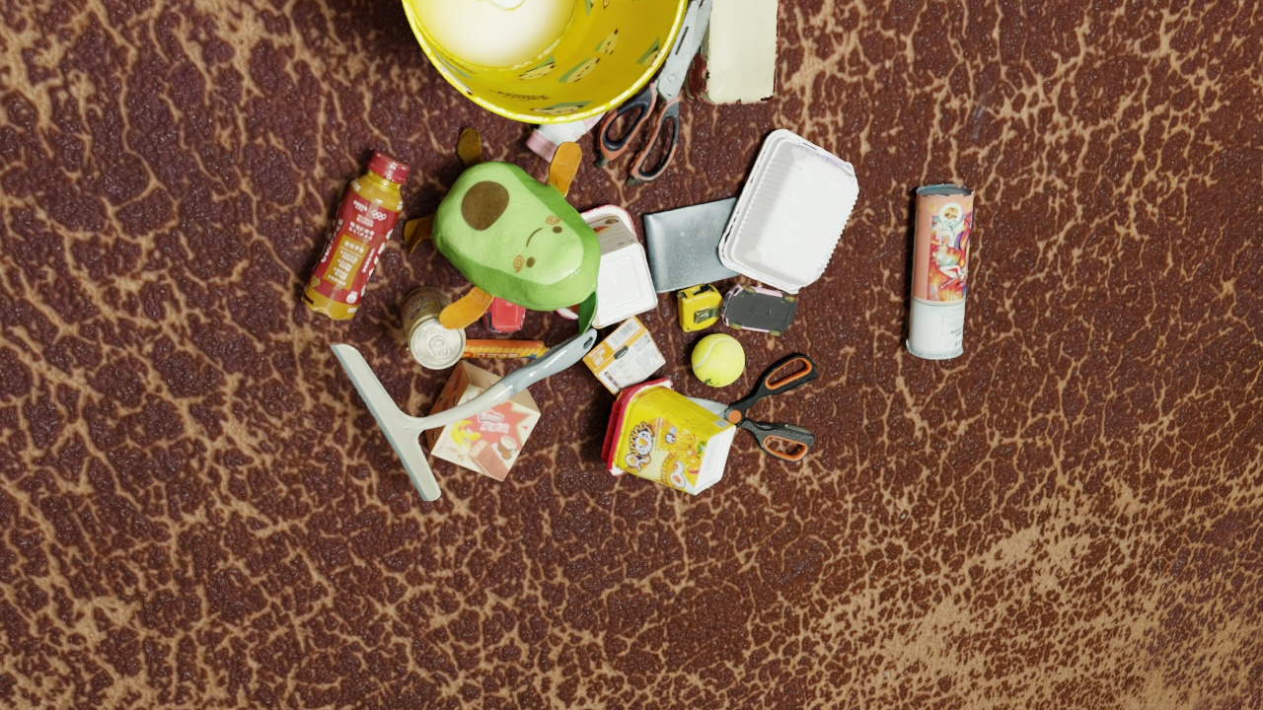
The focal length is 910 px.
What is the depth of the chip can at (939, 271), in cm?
115.7
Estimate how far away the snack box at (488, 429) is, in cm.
103.5
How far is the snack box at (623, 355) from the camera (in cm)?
103.6
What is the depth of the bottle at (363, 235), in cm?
93.2
